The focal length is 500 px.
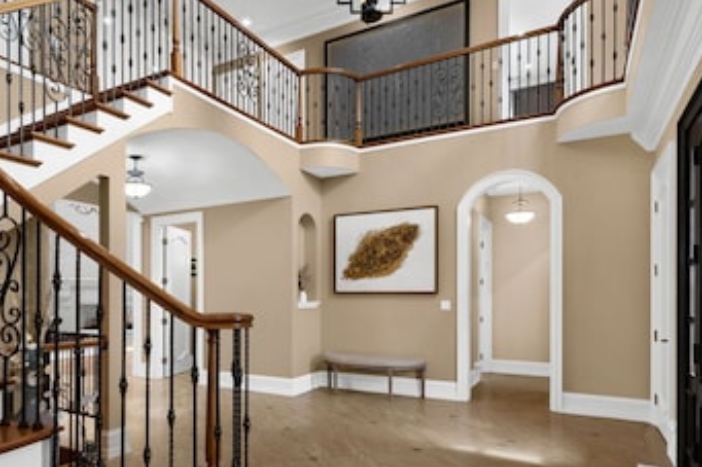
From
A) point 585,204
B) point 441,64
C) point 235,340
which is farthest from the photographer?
point 441,64

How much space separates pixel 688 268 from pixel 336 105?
5.60m

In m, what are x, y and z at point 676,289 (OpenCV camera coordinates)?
(2.28, 0.42, 3.68)

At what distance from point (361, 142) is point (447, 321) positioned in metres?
2.56

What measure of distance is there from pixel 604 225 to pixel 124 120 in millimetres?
4600

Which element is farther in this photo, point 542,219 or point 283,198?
point 542,219

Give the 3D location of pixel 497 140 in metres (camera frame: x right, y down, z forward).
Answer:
(1.62, -1.00, 5.95)

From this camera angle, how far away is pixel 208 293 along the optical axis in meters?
6.94

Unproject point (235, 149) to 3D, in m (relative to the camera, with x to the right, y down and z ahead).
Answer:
(-1.26, -0.87, 5.41)

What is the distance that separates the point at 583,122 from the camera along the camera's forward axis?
4.98 metres

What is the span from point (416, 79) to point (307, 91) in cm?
160

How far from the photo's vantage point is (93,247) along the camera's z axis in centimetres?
195

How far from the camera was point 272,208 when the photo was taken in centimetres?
649

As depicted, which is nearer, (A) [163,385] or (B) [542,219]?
(A) [163,385]

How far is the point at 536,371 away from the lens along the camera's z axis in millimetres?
7802

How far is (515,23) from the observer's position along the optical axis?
25.4 ft

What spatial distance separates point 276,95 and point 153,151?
187cm

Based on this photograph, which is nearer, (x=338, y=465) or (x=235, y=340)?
(x=235, y=340)

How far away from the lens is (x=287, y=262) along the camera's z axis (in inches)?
249

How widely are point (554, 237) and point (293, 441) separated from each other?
3.44 m

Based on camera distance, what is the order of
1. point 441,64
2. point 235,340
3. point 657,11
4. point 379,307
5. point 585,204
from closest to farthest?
1. point 235,340
2. point 657,11
3. point 585,204
4. point 379,307
5. point 441,64

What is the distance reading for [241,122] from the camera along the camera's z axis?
5.43 meters

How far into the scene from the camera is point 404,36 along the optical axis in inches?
311
